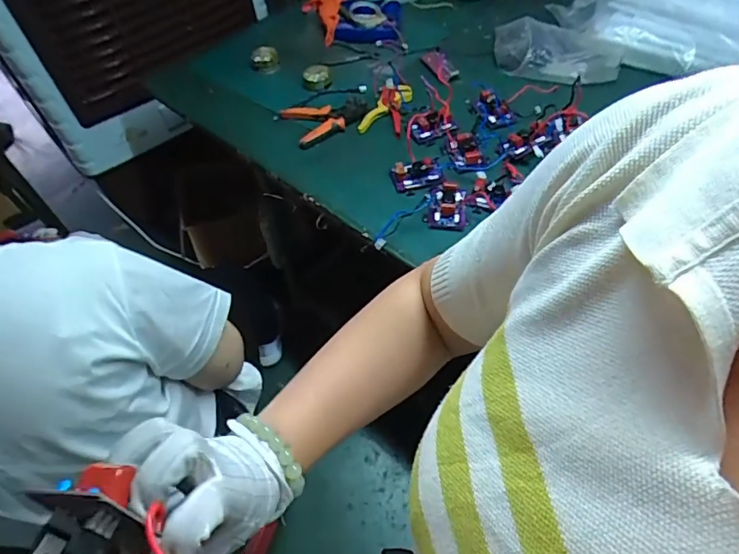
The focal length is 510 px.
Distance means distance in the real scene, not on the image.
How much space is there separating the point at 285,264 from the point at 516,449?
112.6 cm

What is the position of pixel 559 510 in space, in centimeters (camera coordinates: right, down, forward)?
(7.5, 9.2, 20.0)

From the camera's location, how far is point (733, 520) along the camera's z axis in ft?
0.495

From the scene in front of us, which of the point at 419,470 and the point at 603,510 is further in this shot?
the point at 419,470

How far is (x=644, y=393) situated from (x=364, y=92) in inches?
41.37

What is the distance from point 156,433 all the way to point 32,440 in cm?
30.7

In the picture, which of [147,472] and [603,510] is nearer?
[603,510]

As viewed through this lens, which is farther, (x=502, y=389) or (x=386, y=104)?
(x=386, y=104)

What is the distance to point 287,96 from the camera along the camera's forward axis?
1122 mm

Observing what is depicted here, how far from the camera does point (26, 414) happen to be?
0.498m

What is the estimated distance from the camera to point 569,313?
239 mm

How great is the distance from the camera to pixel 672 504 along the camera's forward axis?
0.549ft

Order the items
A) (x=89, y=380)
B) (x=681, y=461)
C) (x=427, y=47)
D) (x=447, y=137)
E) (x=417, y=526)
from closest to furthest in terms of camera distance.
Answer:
(x=681, y=461), (x=417, y=526), (x=89, y=380), (x=447, y=137), (x=427, y=47)

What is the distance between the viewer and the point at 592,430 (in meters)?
0.203

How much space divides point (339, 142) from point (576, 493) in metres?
0.957

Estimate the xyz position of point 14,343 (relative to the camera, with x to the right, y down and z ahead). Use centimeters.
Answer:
(-33.8, 6.3, 48.4)

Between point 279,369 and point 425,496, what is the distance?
1.306 meters

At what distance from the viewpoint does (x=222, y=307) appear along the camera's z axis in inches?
27.53

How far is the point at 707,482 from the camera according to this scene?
161mm

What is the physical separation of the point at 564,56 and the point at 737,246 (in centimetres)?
113.4

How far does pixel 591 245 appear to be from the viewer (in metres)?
0.242

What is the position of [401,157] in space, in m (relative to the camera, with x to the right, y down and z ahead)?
(0.067, -0.253, 1.077)

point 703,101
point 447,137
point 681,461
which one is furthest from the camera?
point 447,137
